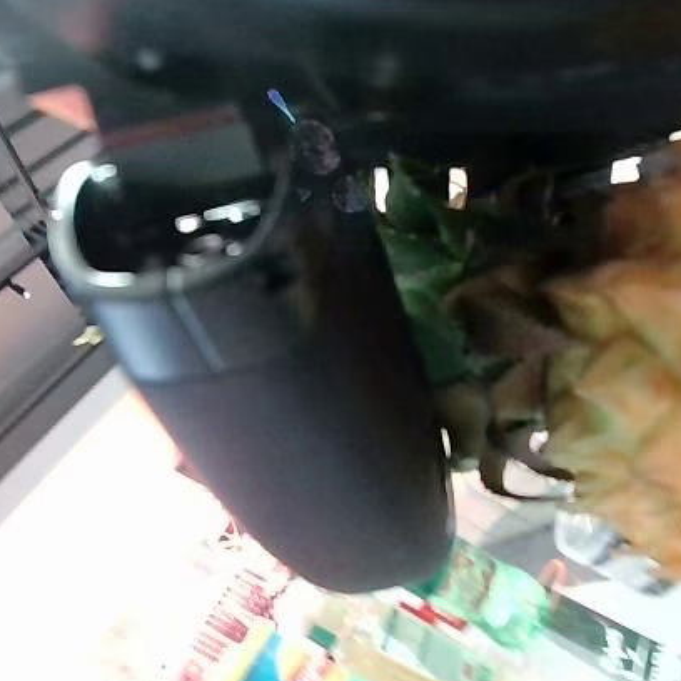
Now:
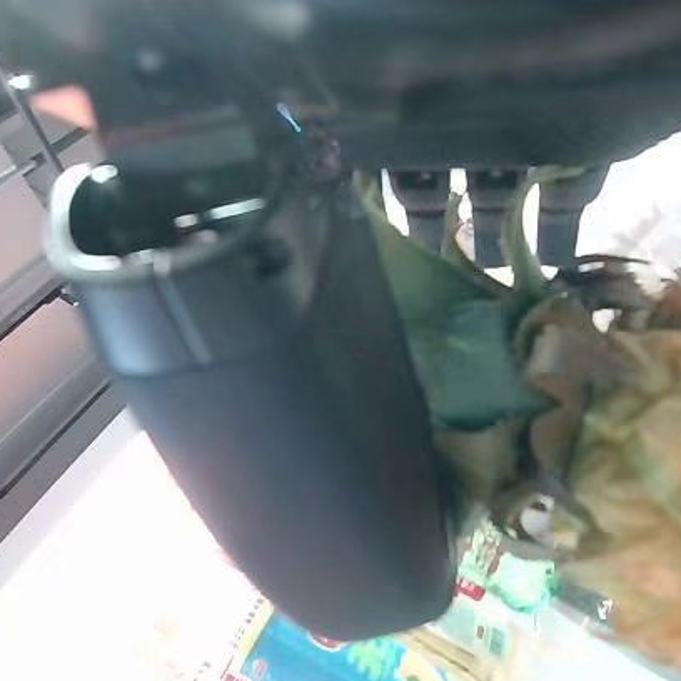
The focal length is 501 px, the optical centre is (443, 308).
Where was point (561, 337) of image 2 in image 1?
moved
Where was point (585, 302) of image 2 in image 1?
moved
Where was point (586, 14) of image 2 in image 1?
on the gripper
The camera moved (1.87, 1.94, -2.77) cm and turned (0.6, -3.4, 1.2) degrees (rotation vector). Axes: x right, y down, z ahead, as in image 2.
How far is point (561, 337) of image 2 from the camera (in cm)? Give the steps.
Match in image 1: it moved, so can't triangulate
Depth by eye ≈ 12.7 cm
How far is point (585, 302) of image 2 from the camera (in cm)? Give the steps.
Match in image 1: it moved, so can't triangulate
Depth by eye ≈ 13.7 cm
